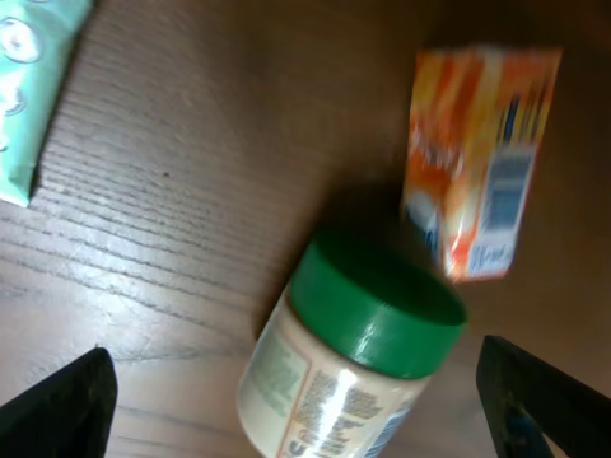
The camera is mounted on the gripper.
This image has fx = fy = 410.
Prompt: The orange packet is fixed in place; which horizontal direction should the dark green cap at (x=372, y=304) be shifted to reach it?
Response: right

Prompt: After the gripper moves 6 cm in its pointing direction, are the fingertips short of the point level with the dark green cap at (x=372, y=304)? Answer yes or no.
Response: no

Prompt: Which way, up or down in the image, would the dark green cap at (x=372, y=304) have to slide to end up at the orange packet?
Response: up

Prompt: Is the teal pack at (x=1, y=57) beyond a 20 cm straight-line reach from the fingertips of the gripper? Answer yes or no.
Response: no

